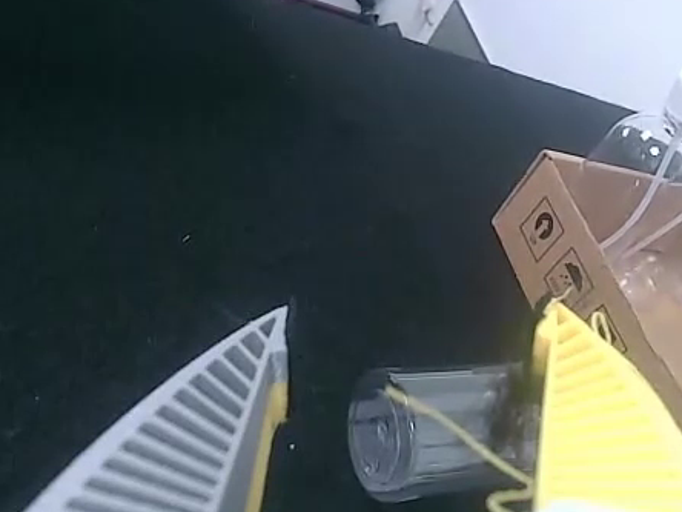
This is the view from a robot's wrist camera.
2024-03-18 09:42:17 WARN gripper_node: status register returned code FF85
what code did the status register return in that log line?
the status register returned code FF85.
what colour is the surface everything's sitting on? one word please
black
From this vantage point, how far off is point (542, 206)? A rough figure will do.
roughly 13 inches
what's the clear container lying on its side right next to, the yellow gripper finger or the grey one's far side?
the yellow gripper finger
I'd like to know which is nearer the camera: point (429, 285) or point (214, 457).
point (214, 457)
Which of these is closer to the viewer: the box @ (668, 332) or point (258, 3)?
the box @ (668, 332)
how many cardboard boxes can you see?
there's one cardboard box.
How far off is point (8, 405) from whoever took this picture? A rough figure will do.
roughly 9 inches
